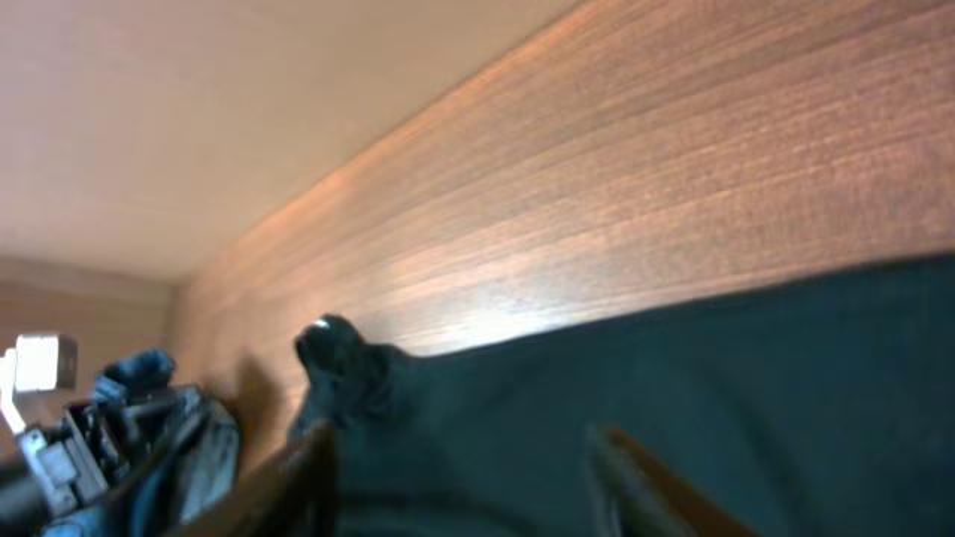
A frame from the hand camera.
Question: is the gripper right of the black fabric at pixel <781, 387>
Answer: nope

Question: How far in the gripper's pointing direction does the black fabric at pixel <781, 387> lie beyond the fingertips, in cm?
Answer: 9.6 cm along the approach axis.

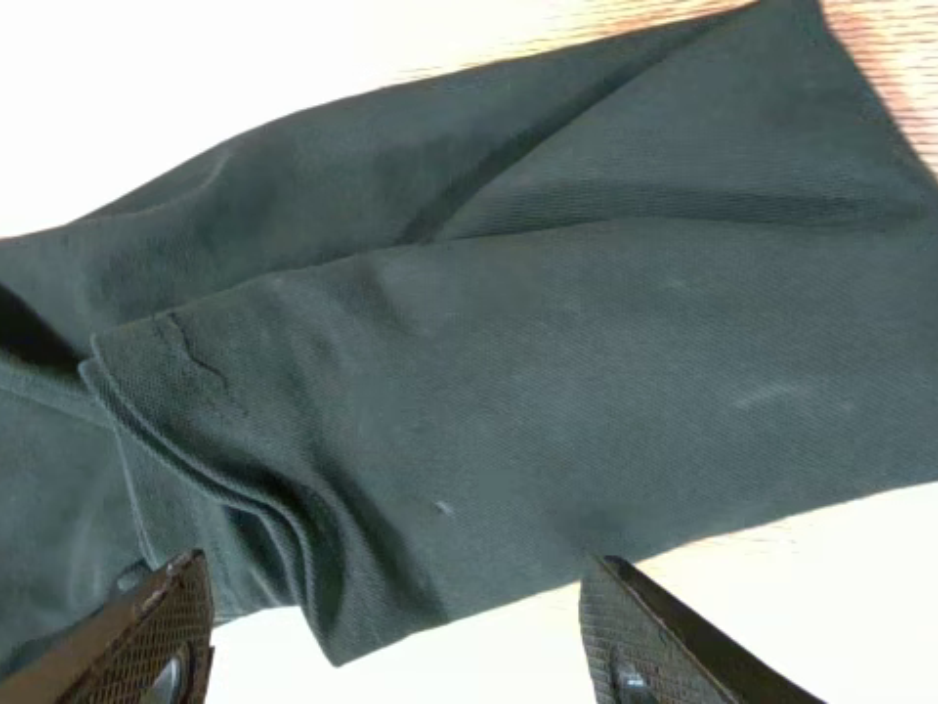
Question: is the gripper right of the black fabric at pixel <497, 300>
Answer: nope

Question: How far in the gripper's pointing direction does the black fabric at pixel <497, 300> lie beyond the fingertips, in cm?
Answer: 9.5 cm along the approach axis.

